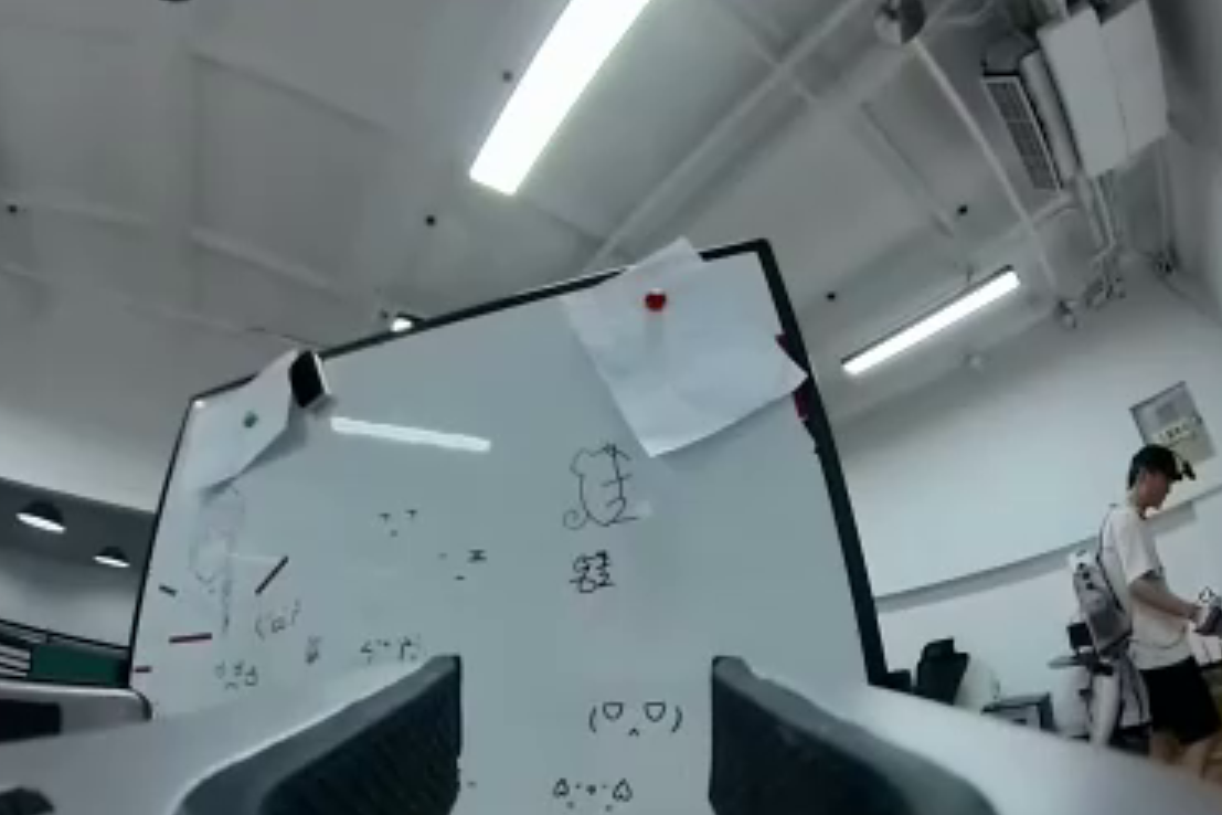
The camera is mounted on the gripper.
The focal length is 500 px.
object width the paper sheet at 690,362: 0.216 metres.
